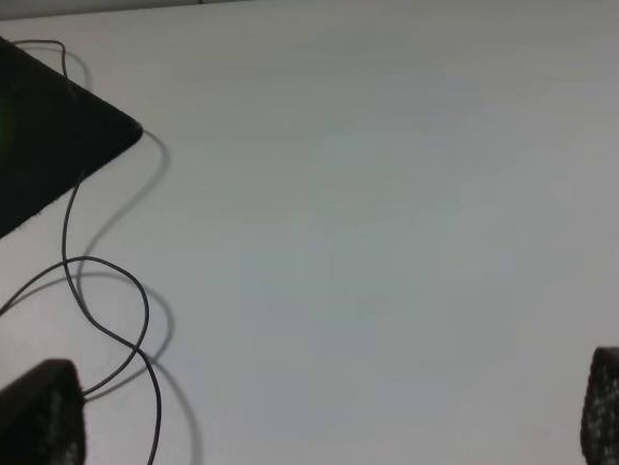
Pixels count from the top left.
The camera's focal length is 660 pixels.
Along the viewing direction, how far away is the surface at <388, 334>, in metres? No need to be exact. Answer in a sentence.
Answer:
The estimated depth of the surface at <388, 334> from the camera is 0.42 metres.
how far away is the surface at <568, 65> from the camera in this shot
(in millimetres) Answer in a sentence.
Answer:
In this image, the depth of the surface at <568, 65> is roughly 590 millimetres.
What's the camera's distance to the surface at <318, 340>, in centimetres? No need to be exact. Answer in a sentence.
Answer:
In this image, the depth of the surface at <318, 340> is roughly 42 centimetres.
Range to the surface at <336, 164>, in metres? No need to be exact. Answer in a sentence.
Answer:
Along the camera's viewing axis, the surface at <336, 164> is 0.52 metres out.
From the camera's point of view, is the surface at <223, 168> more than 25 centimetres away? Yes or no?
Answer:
Yes.
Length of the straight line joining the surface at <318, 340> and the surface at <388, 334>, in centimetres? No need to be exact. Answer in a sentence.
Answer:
The estimated distance from the surface at <388, 334> to the surface at <318, 340> is 4 centimetres.
